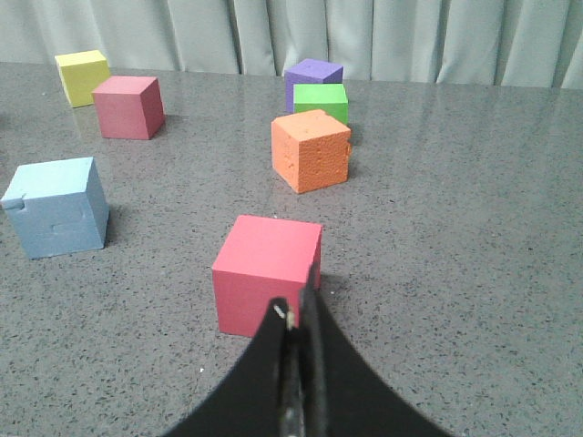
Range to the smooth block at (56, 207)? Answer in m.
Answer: 0.360 m.
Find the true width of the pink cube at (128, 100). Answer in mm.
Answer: 82 mm.
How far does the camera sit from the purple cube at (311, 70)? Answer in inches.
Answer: 23.7 in.
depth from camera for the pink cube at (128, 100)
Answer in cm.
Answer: 53.9 cm.
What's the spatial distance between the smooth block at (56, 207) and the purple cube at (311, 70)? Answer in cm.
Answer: 37.2 cm.
